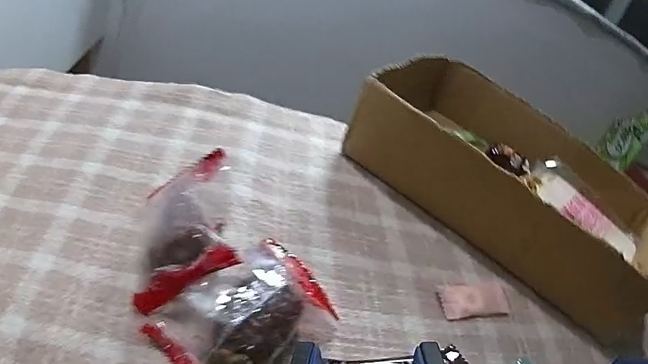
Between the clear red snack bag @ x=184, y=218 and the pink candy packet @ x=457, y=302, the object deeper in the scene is the pink candy packet.
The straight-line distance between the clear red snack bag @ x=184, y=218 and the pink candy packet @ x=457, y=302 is 15.7 cm.
